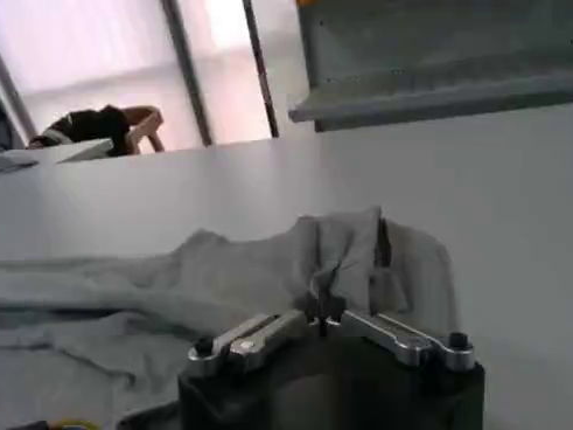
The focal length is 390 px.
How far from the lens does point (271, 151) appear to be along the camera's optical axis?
591 millimetres

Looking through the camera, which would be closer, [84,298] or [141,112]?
[84,298]

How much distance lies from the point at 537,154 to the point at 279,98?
60.23 inches

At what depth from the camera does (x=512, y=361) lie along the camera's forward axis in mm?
176

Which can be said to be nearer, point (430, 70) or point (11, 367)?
point (11, 367)

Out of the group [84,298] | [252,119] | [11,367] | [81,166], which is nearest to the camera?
[11,367]

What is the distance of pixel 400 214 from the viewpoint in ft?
1.07

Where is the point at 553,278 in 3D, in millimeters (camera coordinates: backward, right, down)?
(-219, 159, 38)

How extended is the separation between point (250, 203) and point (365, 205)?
0.13 metres

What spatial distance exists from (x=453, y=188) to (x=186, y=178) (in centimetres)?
36.6

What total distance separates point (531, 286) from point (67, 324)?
30.8cm

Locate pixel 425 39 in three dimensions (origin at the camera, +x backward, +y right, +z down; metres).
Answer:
(-1.300, 0.476, -0.601)

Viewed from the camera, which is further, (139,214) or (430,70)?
(430,70)

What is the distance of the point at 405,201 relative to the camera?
349 mm

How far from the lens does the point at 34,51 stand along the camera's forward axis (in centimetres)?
219.6

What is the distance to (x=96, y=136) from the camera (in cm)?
190.9

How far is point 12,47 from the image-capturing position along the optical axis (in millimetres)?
2232

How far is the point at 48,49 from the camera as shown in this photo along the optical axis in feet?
7.09

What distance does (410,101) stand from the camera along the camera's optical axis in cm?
104.8

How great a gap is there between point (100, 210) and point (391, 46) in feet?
3.90

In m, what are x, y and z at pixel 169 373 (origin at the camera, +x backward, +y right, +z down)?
(-0.217, -0.065, 0.088)

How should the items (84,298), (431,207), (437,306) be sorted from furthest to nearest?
(431,207)
(84,298)
(437,306)

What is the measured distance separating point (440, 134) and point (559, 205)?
0.24m
